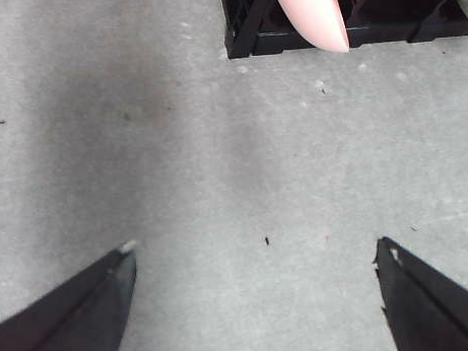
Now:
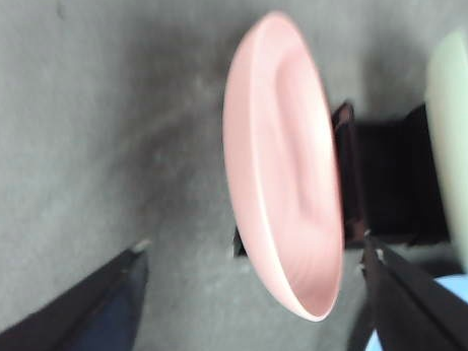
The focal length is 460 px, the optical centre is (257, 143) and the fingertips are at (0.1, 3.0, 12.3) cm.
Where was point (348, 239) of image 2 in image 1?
[349, 18]
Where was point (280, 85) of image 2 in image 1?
out of view
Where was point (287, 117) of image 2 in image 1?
out of view
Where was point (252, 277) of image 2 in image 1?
[251, 78]
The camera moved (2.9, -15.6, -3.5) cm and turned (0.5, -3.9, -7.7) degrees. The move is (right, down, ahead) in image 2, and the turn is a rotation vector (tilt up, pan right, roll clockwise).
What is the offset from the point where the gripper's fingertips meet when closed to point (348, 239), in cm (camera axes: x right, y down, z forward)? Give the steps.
In image 1: (349, 18)
Lens distortion: small
With the camera's turn undone = (349, 18) rotated by (-0.5, 3.9, 7.7) degrees = (398, 36)
Parallax in y = 36 − 239 = -203 px
Pixels from centre = 36 − 143 = -107 px
Depth = (focal length × move down − pixels from centre × move ahead) ÷ parallax = (460 × (-15.6) − (-107) × (-3.5)) ÷ (-203) = (-7176 − 374.5) ÷ (-203) = -7550.5 ÷ (-203) = 37.2 cm
Right of the camera = (x − centre x) × depth ÷ focal length = (348 − 257) × 37.2 ÷ 460 = 7.4 cm
Down from the camera = (y − centre y) × depth ÷ focal length = (239 − 143) × 37.2 ÷ 460 = 7.8 cm
From the fingertips = (right, down, depth) − fingertips = (7.4, 7.8, 37.2) − (0.1, 3.0, 12.3) = (7.3, 4.8, 24.9) cm
Is that point where the fingertips would close? no
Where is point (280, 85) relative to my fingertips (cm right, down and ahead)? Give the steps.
In image 1: out of view, so can't triangulate
Estimated depth ≈ 37.2 cm
Right of the camera = (x − centre x) × depth ÷ focal length = (280 − 257) × 37.2 ÷ 460 = 1.9 cm
Down from the camera = (y − centre y) × depth ÷ focal length = (85 − 143) × 37.2 ÷ 460 = -4.7 cm
From the fingertips = (right, down, depth) − fingertips = (1.9, -4.7, 37.2) − (0.1, 3.0, 12.3) = (1.8, -7.7, 24.9) cm
Is that point where the fingertips would close? no
